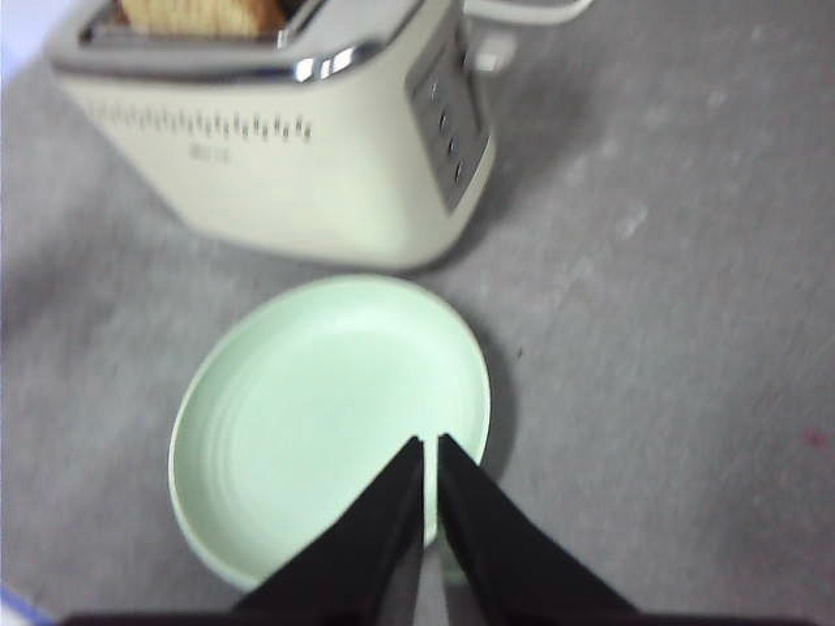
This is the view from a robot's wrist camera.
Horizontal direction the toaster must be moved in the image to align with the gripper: right.
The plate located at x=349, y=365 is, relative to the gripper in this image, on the left.
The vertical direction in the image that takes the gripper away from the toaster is down.
